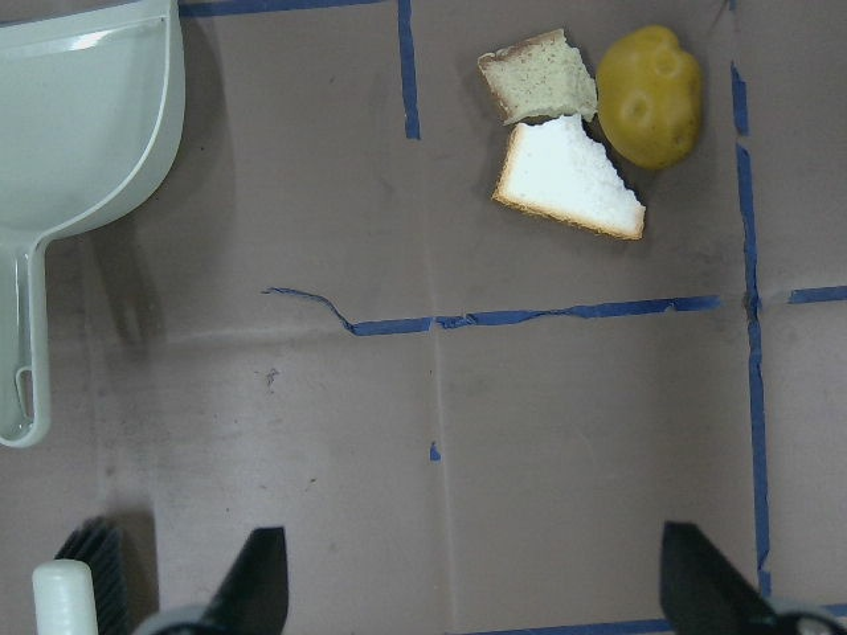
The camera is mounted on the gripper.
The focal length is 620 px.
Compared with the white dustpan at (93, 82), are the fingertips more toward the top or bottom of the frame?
Bottom.
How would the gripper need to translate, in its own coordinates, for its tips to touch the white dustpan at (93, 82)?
25.2 centimeters to the left; 19.4 centimeters up; 30.2 centimeters forward.
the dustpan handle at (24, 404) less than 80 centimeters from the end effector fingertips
Yes.
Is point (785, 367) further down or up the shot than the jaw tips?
Up.
